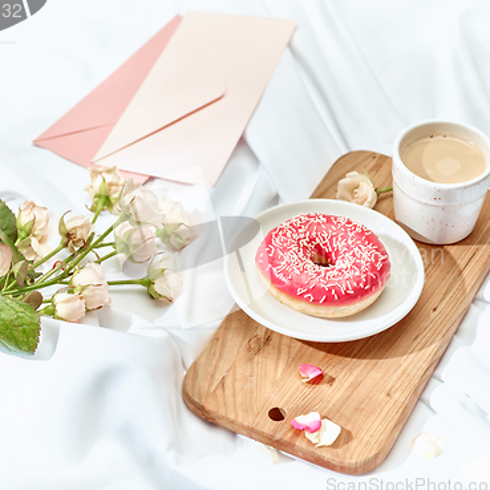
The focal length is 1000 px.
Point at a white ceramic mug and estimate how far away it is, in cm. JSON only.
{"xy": [440, 198], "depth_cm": 70.6}
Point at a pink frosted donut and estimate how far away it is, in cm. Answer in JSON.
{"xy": [323, 264], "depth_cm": 72.2}
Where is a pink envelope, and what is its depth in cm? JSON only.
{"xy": [197, 98], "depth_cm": 83.4}
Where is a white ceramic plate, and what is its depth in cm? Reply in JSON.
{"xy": [328, 327], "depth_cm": 67.9}
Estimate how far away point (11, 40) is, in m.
0.876
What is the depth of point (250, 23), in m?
0.899
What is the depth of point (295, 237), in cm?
70.1
